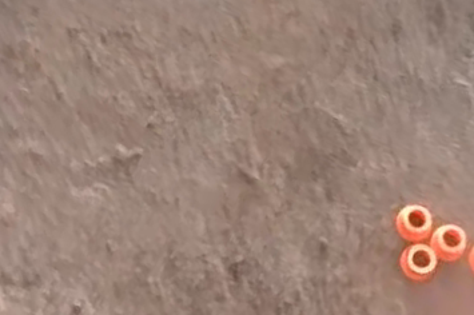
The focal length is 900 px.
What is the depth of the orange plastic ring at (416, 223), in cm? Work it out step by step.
Endpoints: (413, 204), (413, 242)
Physical size ≈ 3.0 cm
Apparent size = 242 - 204 = 38 px
Depth = focal length · physical size / apparent size = 900 · 3.0 / 38 = 71.1 cm
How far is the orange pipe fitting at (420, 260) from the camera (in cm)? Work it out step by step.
Endpoints: (398, 262), (438, 262)
Physical size ≈ 3.0 cm
Apparent size = 438 - 398 = 40 px
Depth = focal length · physical size / apparent size = 900 · 3.0 / 40 = 67.5 cm
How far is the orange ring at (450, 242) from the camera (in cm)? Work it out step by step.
Endpoints: (448, 223), (448, 261)
Physical size ≈ 2.9 cm
Apparent size = 261 - 223 = 38 px
Depth = focal length · physical size / apparent size = 900 · 2.9 / 38 = 68.7 cm
